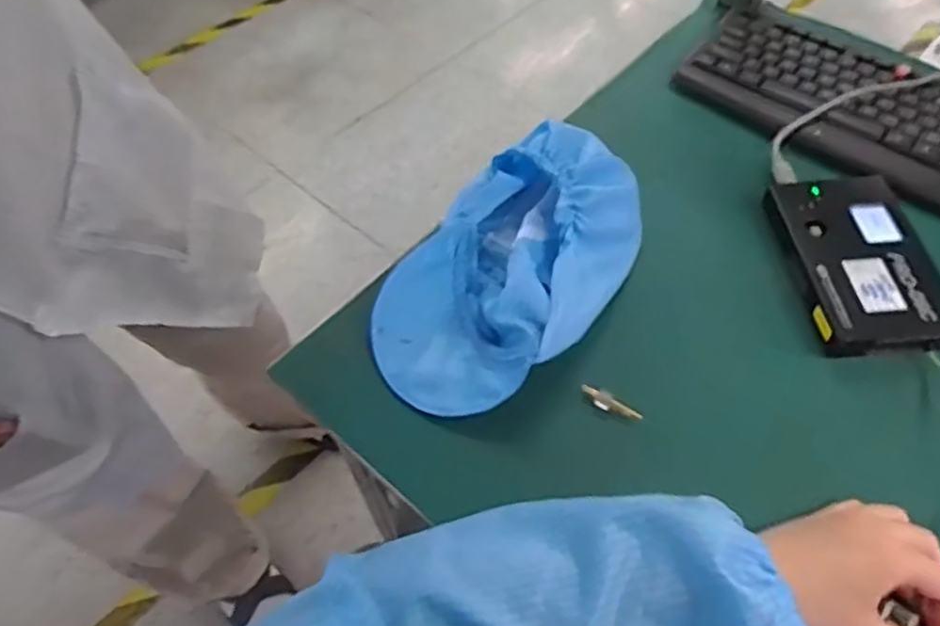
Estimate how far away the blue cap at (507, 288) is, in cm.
53.0
